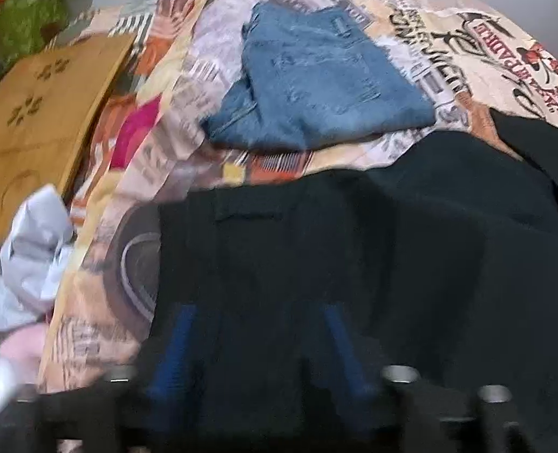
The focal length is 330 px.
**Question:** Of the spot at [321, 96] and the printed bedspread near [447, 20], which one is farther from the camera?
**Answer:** The printed bedspread near [447, 20], by depth.

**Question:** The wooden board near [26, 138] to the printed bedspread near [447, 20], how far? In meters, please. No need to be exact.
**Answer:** I get 0.77 meters.

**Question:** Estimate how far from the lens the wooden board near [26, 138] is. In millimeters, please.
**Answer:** Its depth is about 381 millimeters.

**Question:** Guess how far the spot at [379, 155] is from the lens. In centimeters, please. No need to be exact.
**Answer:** That's 30 centimeters.

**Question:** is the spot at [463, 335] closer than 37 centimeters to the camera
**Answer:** yes

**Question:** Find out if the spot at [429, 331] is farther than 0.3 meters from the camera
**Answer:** no

